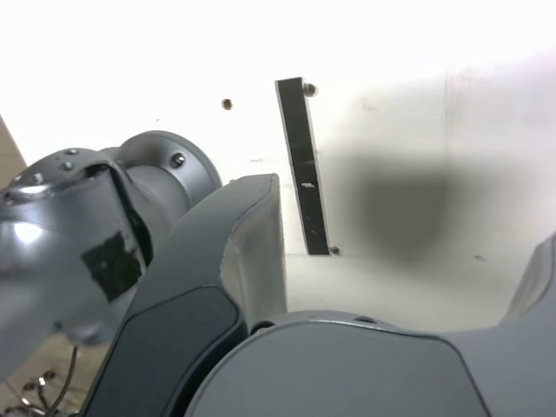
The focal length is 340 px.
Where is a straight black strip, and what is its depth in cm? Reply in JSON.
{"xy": [294, 109], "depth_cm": 24.5}
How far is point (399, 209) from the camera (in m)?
0.260
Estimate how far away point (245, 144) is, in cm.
26.9
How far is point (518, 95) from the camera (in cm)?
20.4
